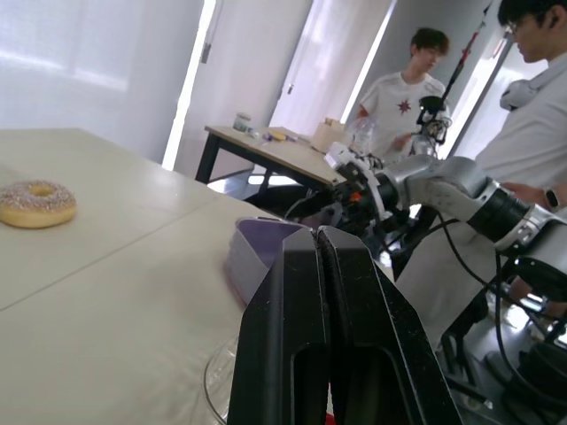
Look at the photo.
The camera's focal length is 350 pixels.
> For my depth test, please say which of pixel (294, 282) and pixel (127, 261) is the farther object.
Pixel (127, 261)
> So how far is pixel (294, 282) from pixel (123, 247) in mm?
433 millimetres
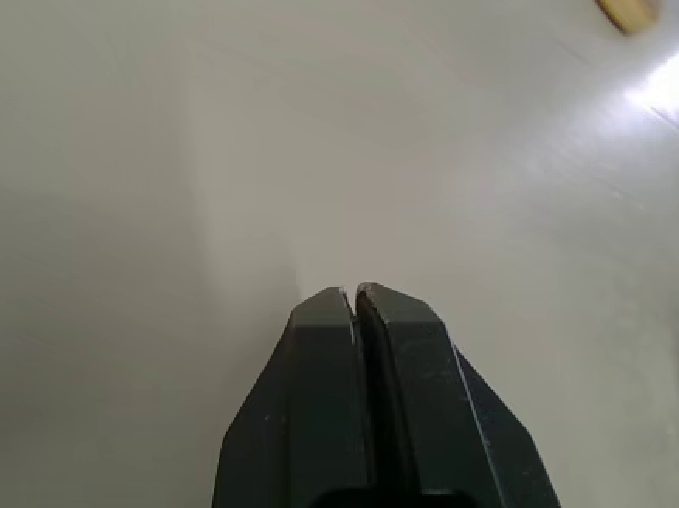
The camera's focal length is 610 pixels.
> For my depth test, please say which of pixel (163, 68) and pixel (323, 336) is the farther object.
Pixel (163, 68)
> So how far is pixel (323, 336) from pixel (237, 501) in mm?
22 millimetres
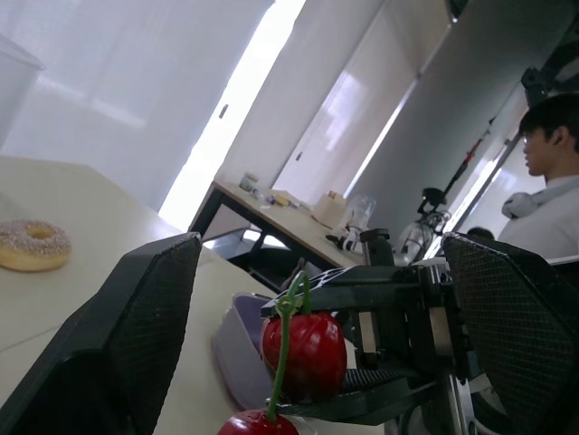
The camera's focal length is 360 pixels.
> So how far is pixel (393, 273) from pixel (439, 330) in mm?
26 millimetres
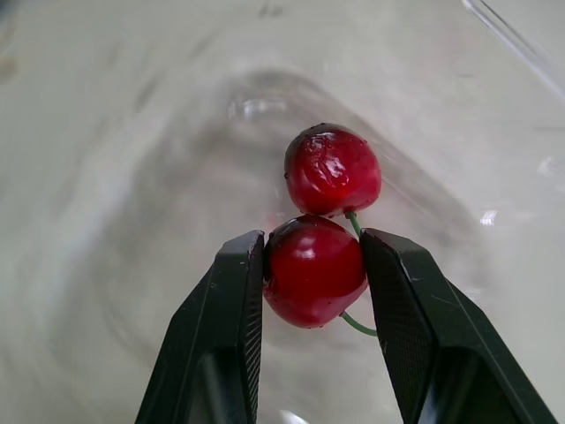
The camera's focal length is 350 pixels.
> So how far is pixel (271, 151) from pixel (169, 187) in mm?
39 millimetres
